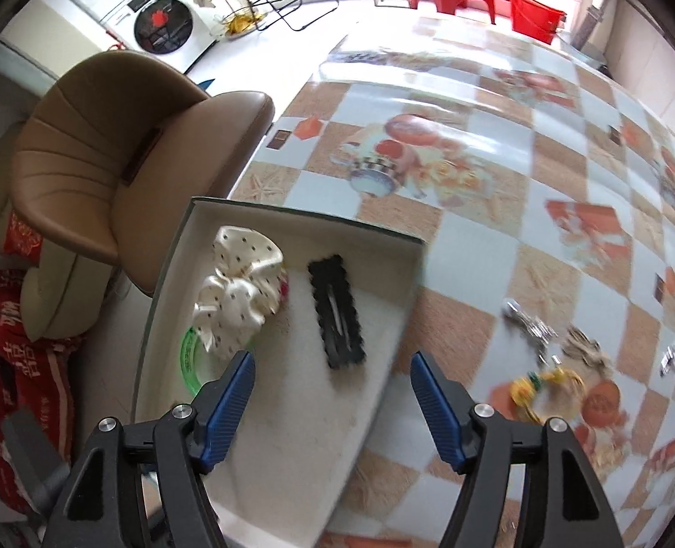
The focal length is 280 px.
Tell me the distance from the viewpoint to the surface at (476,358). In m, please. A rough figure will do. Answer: 0.17 metres
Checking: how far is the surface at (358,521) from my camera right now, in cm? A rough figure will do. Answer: 16 centimetres
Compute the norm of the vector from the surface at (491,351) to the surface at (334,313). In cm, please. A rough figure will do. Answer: 12 centimetres
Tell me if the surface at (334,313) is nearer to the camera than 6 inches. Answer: no
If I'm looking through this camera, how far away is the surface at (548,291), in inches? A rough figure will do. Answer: 7 inches
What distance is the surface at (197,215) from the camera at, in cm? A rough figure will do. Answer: 24 centimetres
